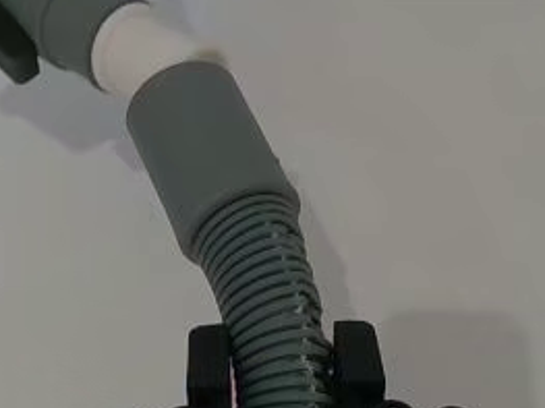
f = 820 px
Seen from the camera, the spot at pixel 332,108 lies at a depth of 35.5 cm.
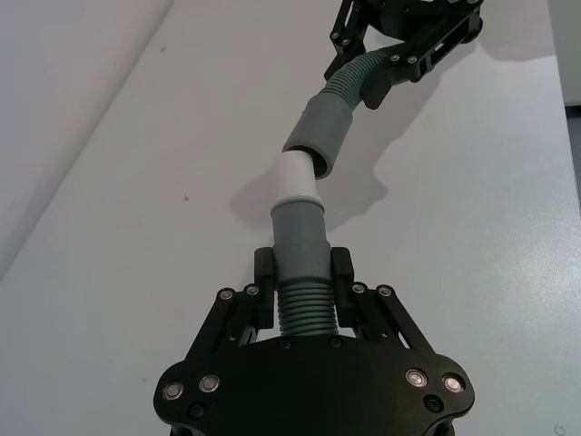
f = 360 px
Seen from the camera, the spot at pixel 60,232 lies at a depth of 31.7 cm.
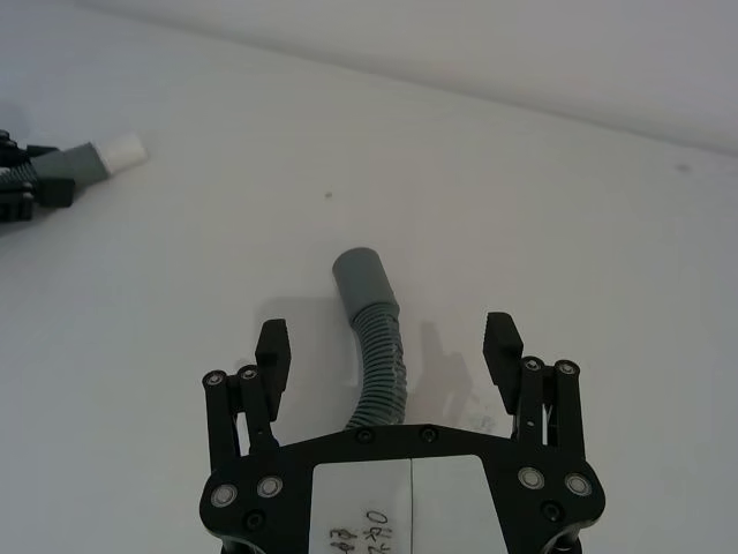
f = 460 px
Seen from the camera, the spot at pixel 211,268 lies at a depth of 25.8 cm.
